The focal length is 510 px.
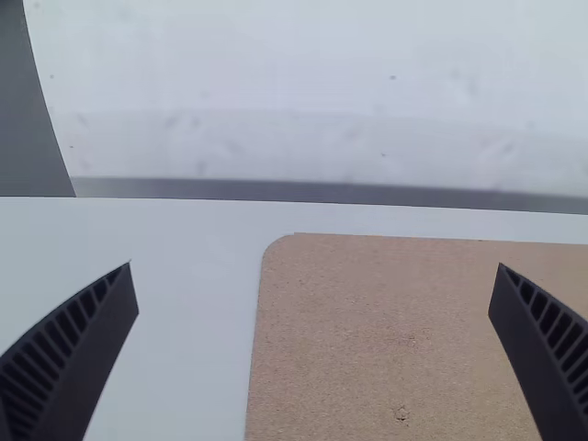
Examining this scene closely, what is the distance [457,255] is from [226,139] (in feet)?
1.470

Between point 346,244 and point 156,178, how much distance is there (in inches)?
19.35

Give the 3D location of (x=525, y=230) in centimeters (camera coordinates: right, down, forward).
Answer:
(22.9, 0.1, 51.8)

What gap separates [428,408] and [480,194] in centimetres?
56.3

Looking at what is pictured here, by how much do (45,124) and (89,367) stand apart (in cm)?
81.8

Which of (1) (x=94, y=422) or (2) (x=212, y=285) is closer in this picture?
(1) (x=94, y=422)

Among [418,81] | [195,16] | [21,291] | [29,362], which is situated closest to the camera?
[29,362]

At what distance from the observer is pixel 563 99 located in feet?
2.272

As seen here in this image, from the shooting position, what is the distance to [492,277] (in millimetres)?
471

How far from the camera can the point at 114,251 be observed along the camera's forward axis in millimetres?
478

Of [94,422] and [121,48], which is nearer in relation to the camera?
[94,422]

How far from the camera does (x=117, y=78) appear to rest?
2.283 feet

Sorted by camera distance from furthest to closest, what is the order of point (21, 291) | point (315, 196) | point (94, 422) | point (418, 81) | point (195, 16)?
point (315, 196) → point (418, 81) → point (195, 16) → point (21, 291) → point (94, 422)

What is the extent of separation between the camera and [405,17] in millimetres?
617

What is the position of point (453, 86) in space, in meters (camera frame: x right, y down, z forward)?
(0.201, -0.210, 0.698)

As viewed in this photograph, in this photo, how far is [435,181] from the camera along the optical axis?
843 mm

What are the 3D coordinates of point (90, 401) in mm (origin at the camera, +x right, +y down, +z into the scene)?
(-50, 38, 95)

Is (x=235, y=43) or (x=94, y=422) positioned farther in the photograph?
(x=235, y=43)

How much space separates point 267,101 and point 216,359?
0.445 m

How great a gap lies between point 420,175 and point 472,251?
36.1 centimetres

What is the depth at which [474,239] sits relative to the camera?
0.505 m

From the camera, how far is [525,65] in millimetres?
656

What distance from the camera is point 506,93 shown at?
0.697m
